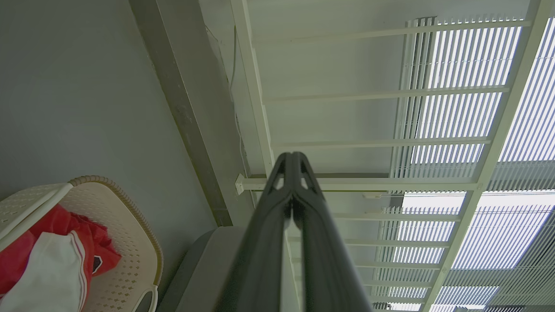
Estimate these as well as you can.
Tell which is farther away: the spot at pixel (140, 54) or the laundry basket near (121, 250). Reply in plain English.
My answer is the spot at pixel (140, 54).

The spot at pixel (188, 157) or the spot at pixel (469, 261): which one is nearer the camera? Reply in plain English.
Going with the spot at pixel (188, 157).

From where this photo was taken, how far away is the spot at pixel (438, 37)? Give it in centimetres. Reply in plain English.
Estimated at 73 cm.

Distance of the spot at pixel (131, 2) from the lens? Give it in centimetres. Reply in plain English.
Maybe 56 cm.

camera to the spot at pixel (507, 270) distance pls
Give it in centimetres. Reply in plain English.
126 cm from the camera.

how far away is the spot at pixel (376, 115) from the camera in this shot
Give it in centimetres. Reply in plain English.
Roughly 93 cm.

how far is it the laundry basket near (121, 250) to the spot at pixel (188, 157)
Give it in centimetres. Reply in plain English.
39 cm or so.

